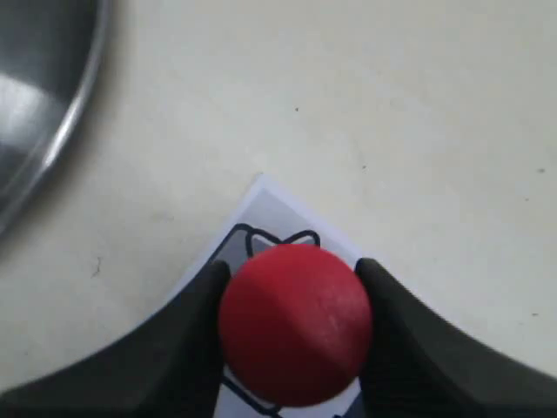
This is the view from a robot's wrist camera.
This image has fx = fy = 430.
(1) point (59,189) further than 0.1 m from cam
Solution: Yes.
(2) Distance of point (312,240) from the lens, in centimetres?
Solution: Close to 16.5 cm.
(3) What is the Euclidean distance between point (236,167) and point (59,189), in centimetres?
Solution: It comes to 6.8 cm.
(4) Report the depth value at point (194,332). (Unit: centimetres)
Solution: About 8.0 cm from the camera.
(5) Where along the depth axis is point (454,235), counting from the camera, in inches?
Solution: Around 6.6 in.
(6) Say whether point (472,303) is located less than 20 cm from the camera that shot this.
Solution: Yes.
